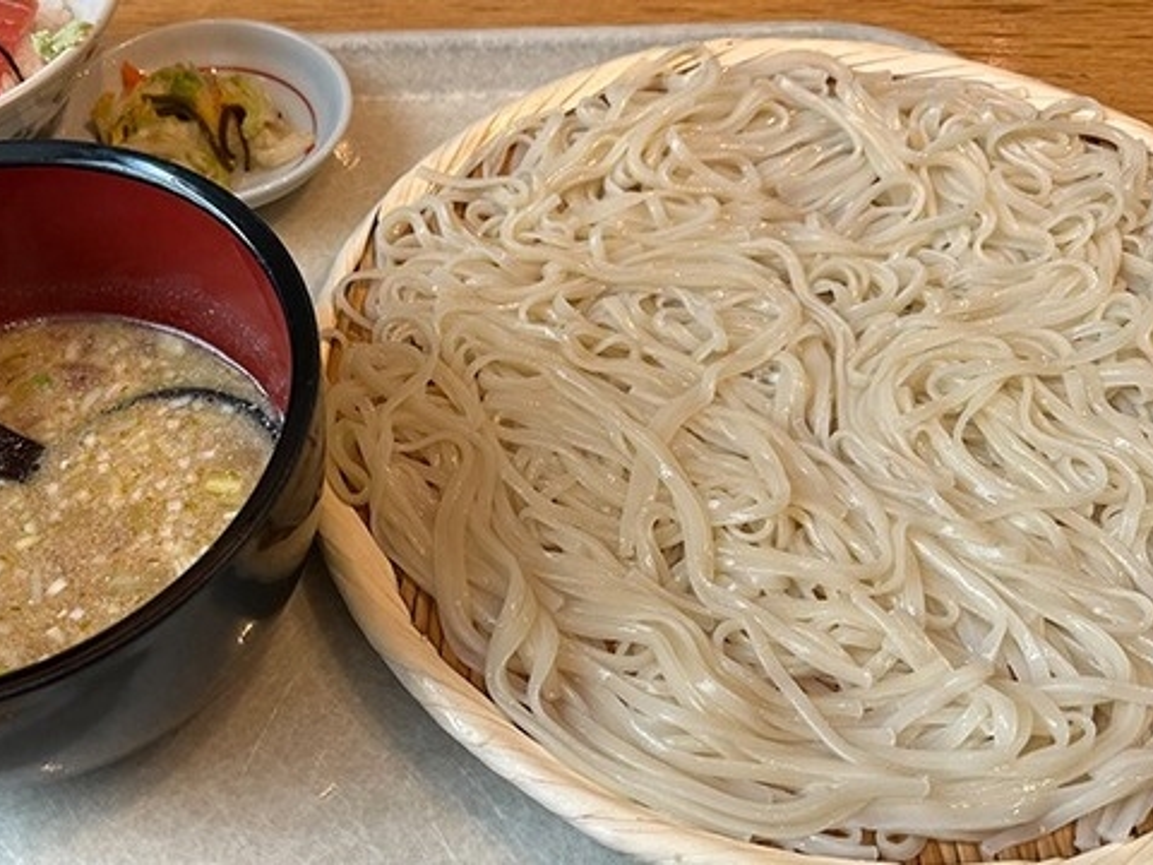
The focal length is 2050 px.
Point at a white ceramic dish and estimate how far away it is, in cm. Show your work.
Location: (246, 54)
Endpoints: (87, 66), (351, 109)
Apparent size = sqrt((351 - 87)**2 + (109 - 66)**2) = 267 px
Real size ~ 7.8 cm
Distance from the camera = focal length * real size / apparent size = 2050 * 7.8 / 267 = 59.9 cm
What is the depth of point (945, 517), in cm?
47.4
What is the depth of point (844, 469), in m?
0.48
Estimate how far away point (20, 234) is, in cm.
48.0
